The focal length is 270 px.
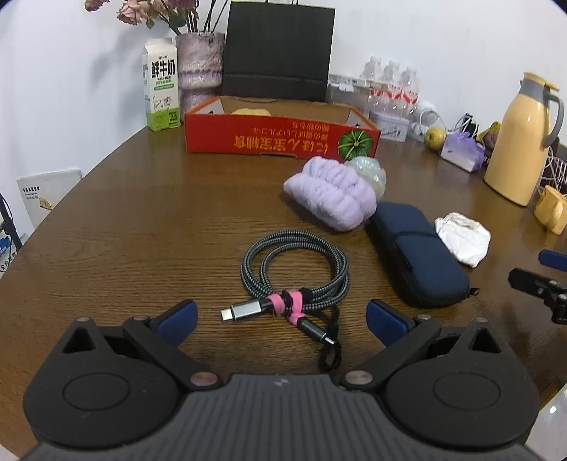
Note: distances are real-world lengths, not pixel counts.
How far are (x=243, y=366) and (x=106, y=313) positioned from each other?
115 mm

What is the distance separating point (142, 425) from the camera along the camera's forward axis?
38 millimetres

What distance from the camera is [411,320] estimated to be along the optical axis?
100 millimetres

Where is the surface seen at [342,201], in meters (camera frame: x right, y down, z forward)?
(0.057, -0.033, 0.244)

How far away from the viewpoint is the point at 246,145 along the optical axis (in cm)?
41.8

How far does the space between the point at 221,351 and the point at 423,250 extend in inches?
7.29

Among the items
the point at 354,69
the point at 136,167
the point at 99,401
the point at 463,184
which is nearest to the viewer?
the point at 99,401

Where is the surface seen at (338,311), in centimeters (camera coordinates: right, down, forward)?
(4.2, 5.6, 18.9)

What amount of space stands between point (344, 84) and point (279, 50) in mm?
179

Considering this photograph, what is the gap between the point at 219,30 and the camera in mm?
557

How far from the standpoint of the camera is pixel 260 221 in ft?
0.913

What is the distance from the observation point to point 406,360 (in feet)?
0.219

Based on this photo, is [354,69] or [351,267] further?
[354,69]

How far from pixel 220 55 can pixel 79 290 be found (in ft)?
1.966

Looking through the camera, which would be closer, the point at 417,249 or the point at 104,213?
the point at 417,249

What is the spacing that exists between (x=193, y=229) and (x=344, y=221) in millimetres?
150

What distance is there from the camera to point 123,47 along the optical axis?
52.0 centimetres

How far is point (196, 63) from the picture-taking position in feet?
1.631

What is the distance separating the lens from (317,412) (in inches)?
1.87

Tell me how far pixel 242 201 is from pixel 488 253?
32.4 cm

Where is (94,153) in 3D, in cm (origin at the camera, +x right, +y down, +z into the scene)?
(-64.4, -28.3, 70.8)

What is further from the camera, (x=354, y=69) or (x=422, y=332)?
(x=354, y=69)

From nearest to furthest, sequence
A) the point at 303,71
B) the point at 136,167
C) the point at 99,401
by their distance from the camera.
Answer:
the point at 99,401
the point at 136,167
the point at 303,71
